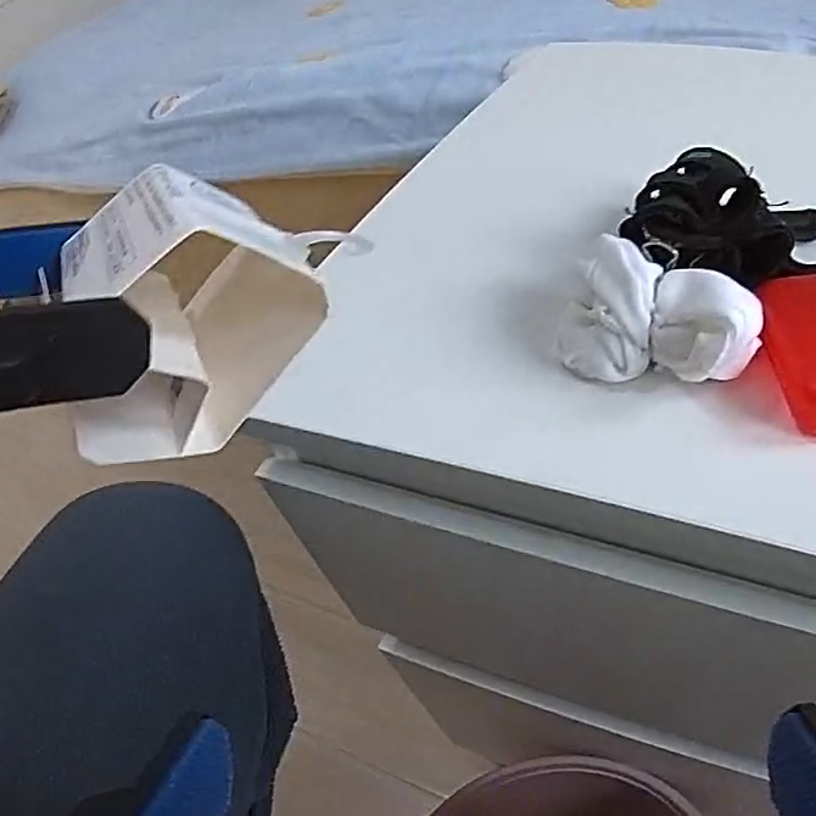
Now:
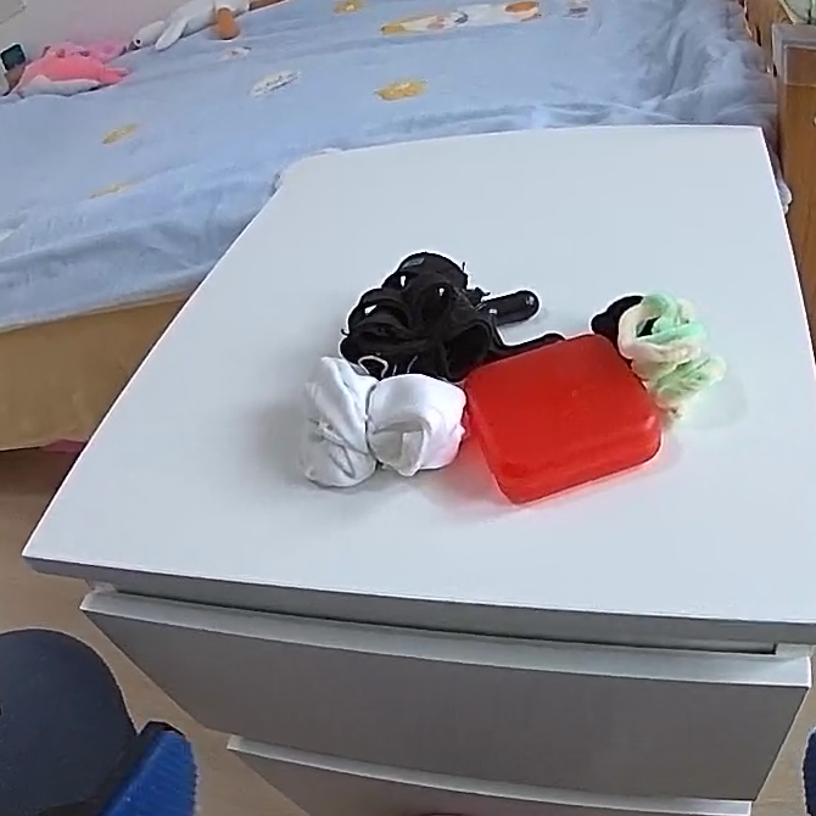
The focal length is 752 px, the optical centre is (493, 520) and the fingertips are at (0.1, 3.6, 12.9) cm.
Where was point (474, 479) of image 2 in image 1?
[758, 400]
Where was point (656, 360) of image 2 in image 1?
out of view
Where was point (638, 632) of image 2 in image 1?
out of view
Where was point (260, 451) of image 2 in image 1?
[510, 329]
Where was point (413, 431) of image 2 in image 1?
[711, 332]
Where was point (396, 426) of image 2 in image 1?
[689, 324]
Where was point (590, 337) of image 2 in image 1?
out of view
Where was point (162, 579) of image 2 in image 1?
[372, 454]
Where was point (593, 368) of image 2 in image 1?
out of view
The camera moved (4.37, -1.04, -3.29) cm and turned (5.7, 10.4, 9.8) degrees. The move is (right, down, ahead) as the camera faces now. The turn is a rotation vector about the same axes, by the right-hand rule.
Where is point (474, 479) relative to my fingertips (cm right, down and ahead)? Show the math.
In image 1: (758, 400)
Lens distortion: too large to triangulate
Estimated depth ≈ 28.0 cm
Right of the camera = (x − centre x) × depth / focal length = (474 − 493) × 28.0 / 752 = -0.7 cm
Down from the camera = (y − centre y) × depth / focal length = (479 − 520) × 28.0 / 752 = -1.5 cm
Offset = (right, down, depth) − fingertips = (-0.7, -1.5, 28.0) − (0.1, 3.6, 12.9) = (-0.8, -5.1, 15.1) cm
If I closed now, would that point be between the fingertips? no
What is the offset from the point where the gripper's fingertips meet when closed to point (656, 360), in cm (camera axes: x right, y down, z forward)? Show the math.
In image 1: out of view, so can't triangulate
Estimated depth ≈ 26.2 cm
Right of the camera ≈ 5.9 cm
Down from the camera ≈ -5.7 cm
Offset = (right, down, depth) − fingertips = (5.9, -5.7, 26.2) − (0.1, 3.6, 12.9) = (5.8, -9.3, 13.3) cm
If I closed now, would that point be between the fingertips? no
